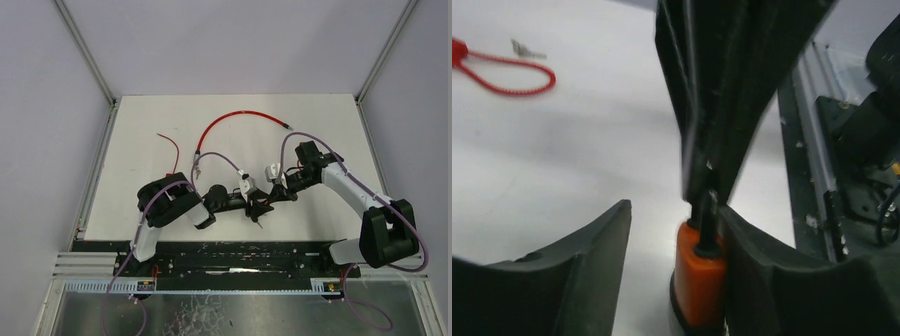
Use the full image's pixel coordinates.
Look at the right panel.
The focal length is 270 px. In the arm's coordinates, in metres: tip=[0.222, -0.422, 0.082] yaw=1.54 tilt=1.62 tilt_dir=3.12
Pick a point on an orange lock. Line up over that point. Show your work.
Orange lock: pixel (698, 281)
Where the gripper would land: (654, 260)
Gap right in the picture ≈ 0.007 m
Gap up in the picture ≈ -0.050 m
Picture right, in the arm's axes = (cos(yaw), sin(yaw)) = (cos(1.54), sin(1.54)) = (0.031, 1.000)
Picture up, in the arm's axes = (-sin(yaw), cos(yaw)) = (-1.000, 0.031)
Move = gap right × picture right + gap up × picture up = 0.007 × (0.031, 1.000) + (-0.050) × (-1.000, 0.031) = (0.050, 0.005) m
Goal = tip + move = (0.222, -0.422) + (0.050, 0.005) = (0.272, -0.417) m
Distance to move = √(0.050² + 0.005²) = 0.050 m
Lined up already (within 0.02 m)? 0.050 ≥ 0.02, so no
